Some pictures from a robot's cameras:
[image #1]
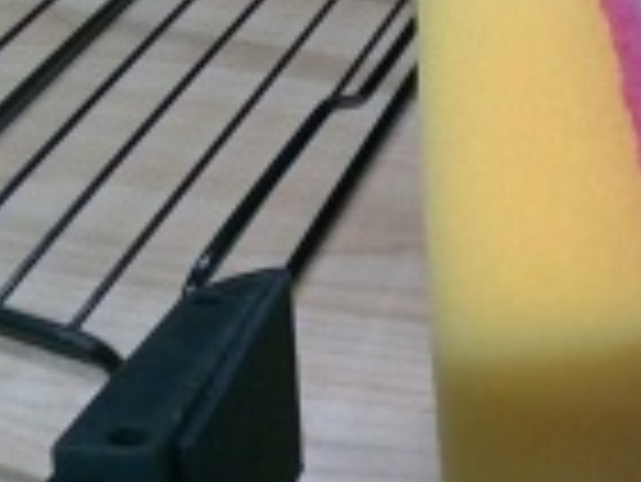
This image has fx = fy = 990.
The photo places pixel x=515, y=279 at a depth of 9 cm.
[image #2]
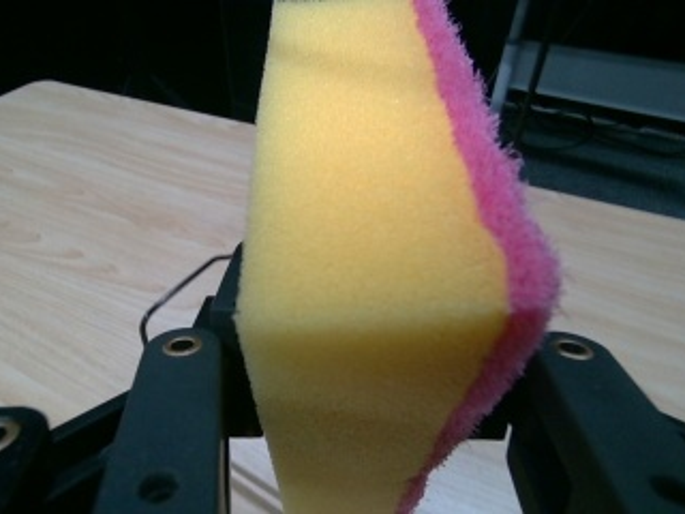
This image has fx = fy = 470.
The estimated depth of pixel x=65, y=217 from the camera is 39 cm.
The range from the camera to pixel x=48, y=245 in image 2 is 36 cm.
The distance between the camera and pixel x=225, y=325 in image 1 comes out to 9 cm.
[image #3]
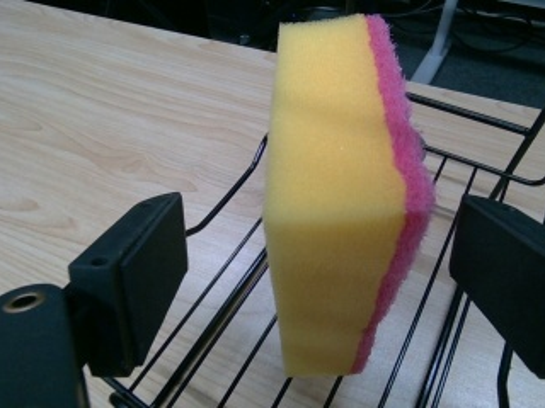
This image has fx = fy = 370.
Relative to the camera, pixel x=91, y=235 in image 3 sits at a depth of 24 cm.
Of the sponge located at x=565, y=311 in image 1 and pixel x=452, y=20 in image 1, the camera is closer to the sponge located at x=565, y=311 in image 1.
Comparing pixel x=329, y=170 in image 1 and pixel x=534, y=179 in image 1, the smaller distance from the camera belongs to pixel x=534, y=179 in image 1.
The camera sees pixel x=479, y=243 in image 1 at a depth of 10 cm.
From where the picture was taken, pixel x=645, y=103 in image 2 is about 138 cm away.
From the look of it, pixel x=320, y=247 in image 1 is 25 cm from the camera.
